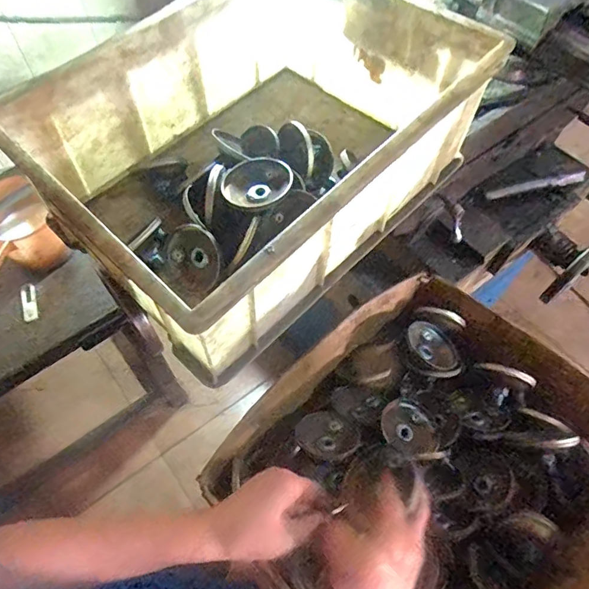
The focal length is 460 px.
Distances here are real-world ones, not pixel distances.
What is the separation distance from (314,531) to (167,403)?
1109 millimetres

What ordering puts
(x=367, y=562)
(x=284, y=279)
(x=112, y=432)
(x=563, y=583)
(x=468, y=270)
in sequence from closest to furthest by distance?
(x=367, y=562) → (x=284, y=279) → (x=563, y=583) → (x=468, y=270) → (x=112, y=432)

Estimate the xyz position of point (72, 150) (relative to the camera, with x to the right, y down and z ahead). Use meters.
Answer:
(-0.270, -0.173, 0.555)

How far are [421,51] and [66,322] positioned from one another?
0.76 metres

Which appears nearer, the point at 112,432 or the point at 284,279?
the point at 284,279

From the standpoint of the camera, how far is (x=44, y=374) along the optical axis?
1.40 meters

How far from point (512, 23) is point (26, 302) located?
95.0 cm

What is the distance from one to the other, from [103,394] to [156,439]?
0.923 ft

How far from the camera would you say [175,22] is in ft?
1.86

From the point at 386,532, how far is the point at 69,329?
75.0 cm

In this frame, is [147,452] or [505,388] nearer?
[505,388]

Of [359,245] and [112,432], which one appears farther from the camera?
[112,432]

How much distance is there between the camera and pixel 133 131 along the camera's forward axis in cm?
60.9

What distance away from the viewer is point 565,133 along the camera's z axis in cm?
198.2

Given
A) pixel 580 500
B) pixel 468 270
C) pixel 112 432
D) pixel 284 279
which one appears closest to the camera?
pixel 284 279

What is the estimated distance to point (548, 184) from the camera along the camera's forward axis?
0.87m

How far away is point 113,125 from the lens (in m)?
0.58

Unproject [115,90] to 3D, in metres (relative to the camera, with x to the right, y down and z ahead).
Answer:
(-0.216, -0.243, 0.558)

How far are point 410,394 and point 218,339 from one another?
0.34 meters

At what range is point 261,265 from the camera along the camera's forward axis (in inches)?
14.74

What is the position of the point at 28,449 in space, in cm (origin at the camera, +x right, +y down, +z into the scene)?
(-88.3, 51.3, 143.3)

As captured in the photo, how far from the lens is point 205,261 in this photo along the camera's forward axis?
0.55 m

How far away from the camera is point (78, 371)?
1439mm
